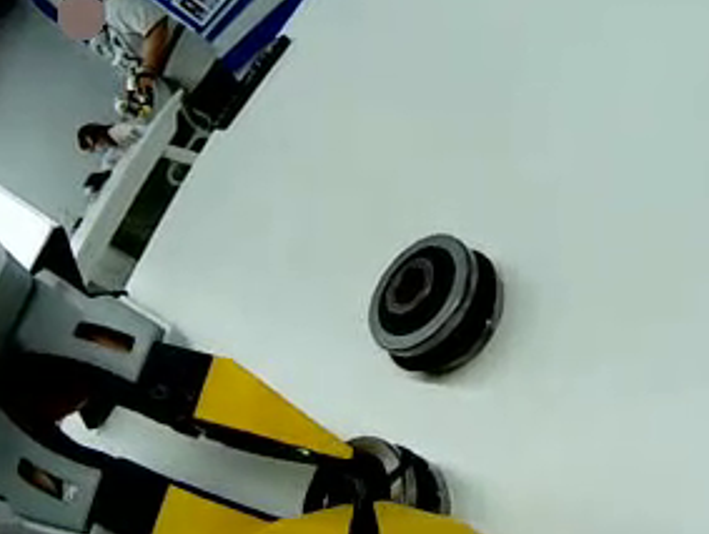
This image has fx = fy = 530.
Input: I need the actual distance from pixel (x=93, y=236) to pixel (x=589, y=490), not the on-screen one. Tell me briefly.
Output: Just about 84.0 inches.
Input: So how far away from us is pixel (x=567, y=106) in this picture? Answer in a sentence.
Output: Pixel (x=567, y=106) sits about 7.2 inches away.
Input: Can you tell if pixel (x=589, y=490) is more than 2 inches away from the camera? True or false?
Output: true
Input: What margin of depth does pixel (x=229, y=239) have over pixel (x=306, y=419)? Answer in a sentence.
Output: It's 10.0 inches deeper.
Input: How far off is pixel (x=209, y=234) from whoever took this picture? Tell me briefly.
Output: Roughly 17.5 inches.
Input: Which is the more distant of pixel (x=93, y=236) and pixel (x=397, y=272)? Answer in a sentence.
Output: Pixel (x=93, y=236) is the more distant one.
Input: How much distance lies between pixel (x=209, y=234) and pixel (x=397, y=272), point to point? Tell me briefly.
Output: 12.0 inches
